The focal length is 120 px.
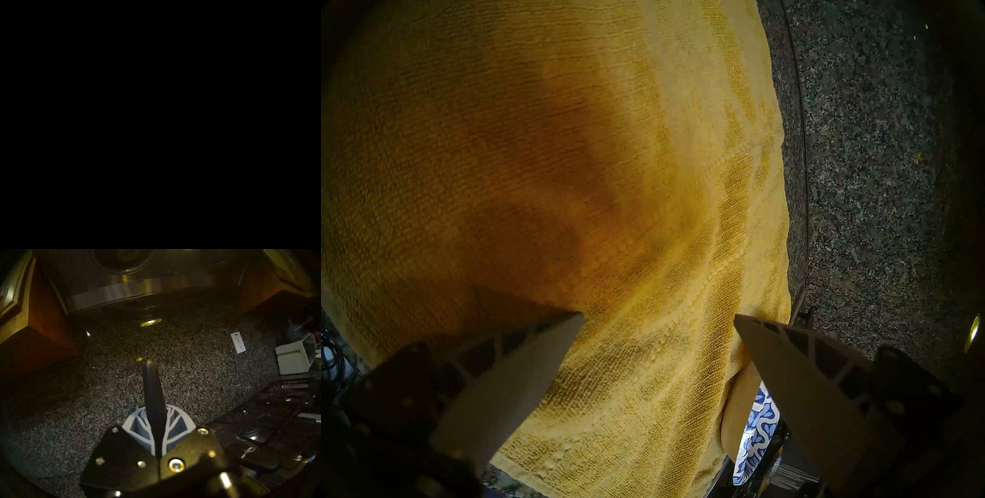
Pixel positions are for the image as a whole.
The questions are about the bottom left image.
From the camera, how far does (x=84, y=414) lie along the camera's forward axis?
0.442 m

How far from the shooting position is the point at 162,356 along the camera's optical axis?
525 millimetres

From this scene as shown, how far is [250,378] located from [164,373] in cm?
49.7

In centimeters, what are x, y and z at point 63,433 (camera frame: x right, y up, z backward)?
(-37.3, -24.1, -41.6)

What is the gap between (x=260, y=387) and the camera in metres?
0.631

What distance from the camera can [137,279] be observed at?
445 millimetres

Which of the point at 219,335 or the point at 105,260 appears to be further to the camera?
the point at 219,335

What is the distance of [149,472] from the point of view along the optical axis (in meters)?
0.049

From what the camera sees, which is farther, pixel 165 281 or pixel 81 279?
pixel 165 281

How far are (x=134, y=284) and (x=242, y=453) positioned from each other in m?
0.597

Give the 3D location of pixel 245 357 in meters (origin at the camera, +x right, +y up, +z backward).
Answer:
(0.481, 0.081, -0.623)

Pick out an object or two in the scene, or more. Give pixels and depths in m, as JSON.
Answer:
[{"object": "black utensil handle", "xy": [153, 388], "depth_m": 0.108}]

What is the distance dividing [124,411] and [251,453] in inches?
16.96

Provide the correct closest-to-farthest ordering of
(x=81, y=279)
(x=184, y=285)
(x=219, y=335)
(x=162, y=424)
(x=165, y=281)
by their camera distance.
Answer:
(x=162, y=424) < (x=81, y=279) < (x=165, y=281) < (x=184, y=285) < (x=219, y=335)

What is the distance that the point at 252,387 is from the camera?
617mm

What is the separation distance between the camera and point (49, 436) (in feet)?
1.316

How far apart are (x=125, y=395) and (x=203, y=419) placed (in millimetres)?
361

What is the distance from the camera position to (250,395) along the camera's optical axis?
609 mm
